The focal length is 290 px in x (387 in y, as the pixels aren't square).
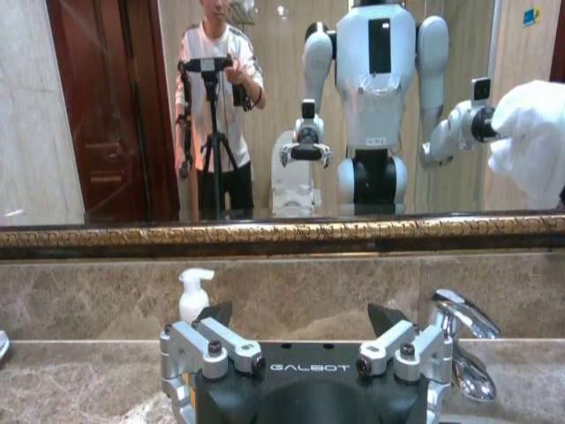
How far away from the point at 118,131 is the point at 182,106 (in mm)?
516

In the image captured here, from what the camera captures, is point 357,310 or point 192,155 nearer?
point 357,310

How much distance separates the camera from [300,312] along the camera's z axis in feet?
1.686

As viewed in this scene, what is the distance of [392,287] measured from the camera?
492 mm

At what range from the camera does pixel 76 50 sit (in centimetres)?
153.8

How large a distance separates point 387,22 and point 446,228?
69.6 centimetres

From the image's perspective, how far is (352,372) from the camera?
12.9 cm

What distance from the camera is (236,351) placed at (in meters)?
0.139

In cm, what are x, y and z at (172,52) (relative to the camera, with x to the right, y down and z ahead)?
(-69.7, -74.3, 177.7)

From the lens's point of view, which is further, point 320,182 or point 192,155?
point 320,182

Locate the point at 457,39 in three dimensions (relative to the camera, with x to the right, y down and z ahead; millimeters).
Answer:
(1343, -1031, 2280)

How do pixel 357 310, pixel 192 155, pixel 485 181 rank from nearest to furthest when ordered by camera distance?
pixel 357 310 → pixel 192 155 → pixel 485 181

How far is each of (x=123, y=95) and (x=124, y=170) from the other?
334mm

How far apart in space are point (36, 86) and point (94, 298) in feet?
2.494

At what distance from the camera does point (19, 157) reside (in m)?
0.902

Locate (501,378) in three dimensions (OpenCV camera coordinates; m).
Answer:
(0.322, 0.184, 0.434)

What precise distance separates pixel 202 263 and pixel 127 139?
5.031 feet

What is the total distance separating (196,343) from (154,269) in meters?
0.422

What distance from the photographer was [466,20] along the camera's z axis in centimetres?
220.0

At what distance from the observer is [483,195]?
2031 mm

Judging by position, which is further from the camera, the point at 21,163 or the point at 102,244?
the point at 21,163

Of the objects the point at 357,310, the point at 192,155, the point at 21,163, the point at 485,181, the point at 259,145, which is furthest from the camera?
the point at 259,145

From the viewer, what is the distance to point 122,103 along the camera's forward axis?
1712 mm
